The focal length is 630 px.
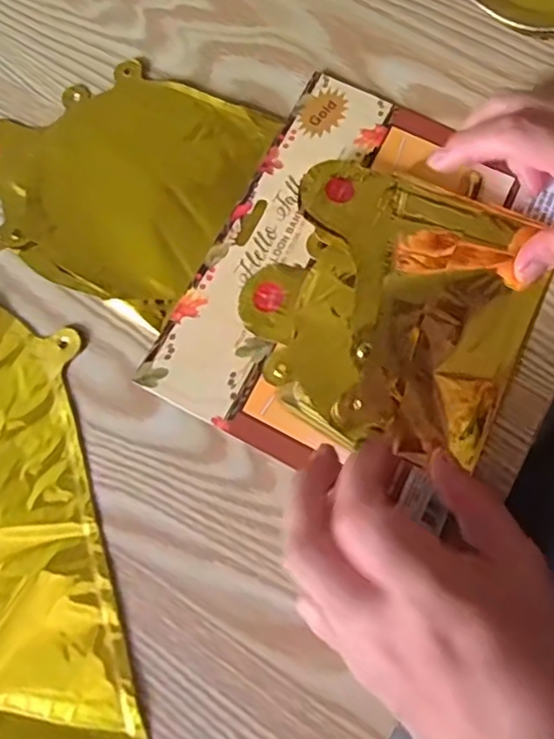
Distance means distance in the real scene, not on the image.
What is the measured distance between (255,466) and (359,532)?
9.0cm

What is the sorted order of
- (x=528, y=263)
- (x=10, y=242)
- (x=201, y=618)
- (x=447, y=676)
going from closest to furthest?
(x=447, y=676) < (x=528, y=263) < (x=201, y=618) < (x=10, y=242)

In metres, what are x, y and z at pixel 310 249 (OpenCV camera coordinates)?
(0.018, -0.064, 0.325)

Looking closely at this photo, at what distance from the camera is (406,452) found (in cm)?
30.6

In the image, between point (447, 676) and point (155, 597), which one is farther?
point (155, 597)

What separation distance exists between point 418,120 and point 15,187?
8.98 inches

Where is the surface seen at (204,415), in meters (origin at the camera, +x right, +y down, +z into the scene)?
(-0.032, 0.017, 0.328)

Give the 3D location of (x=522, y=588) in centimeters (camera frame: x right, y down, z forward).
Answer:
(9.7, 8.0, 26.4)

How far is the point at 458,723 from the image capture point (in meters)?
0.25

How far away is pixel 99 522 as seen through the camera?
1.100 ft

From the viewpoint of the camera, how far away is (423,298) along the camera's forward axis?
0.31m

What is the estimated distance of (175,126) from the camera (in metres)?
0.35

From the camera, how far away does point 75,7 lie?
370 mm

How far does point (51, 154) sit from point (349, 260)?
7.23 inches

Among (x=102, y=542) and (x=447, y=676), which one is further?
(x=102, y=542)

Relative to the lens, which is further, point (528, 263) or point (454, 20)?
point (454, 20)

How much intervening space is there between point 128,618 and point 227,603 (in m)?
0.04

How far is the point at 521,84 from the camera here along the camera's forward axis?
12.50 inches

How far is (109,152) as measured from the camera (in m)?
0.35

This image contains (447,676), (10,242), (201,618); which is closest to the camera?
(447,676)

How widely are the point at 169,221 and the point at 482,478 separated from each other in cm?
20.3

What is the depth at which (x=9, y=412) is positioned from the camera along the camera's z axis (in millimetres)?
350

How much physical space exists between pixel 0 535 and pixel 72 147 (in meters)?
0.20
